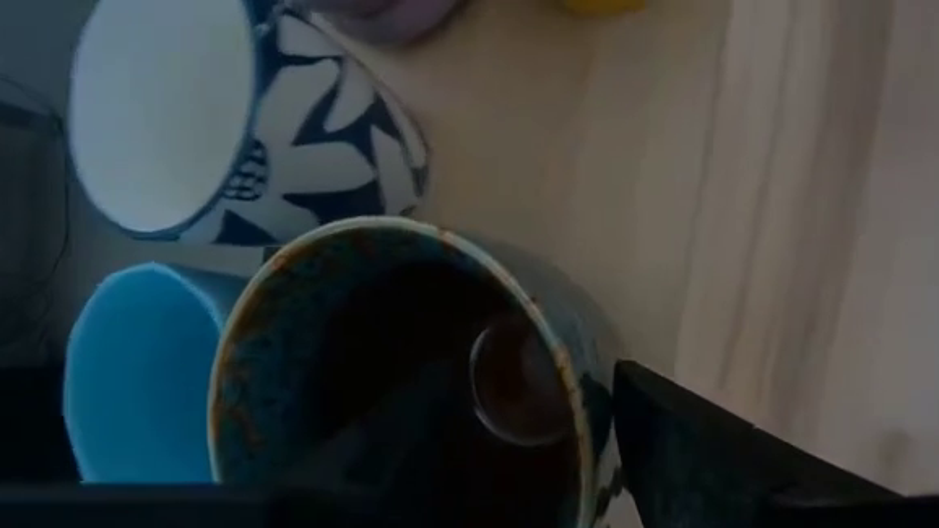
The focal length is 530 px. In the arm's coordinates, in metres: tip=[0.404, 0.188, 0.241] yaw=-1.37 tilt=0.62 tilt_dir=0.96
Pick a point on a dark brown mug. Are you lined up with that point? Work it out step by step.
Dark brown mug: at (411, 405)
Going straight down, the gripper lands at: (687, 358)
Gap right in the picture ≈ -0.009 m
Gap up in the picture ≈ 0.001 m
Picture right, in the arm's axes = (cos(yaw), sin(yaw)) = (cos(-1.37), sin(-1.37)) = (0.199, -0.980)
Picture up, in the arm's axes = (-sin(yaw), cos(yaw)) = (0.980, 0.199)
Move = gap right × picture right + gap up × picture up = -0.009 × (0.199, -0.980) + 0.001 × (0.980, 0.199) = (-0.001, 0.009) m
Target = tip + move = (0.404, 0.188) + (-0.001, 0.009) = (0.403, 0.197) m
Distance to move = √((-0.001)² + 0.009²) = 0.009 m
Lined up (within 0.02 m)? 0.009 < 0.02, so yes
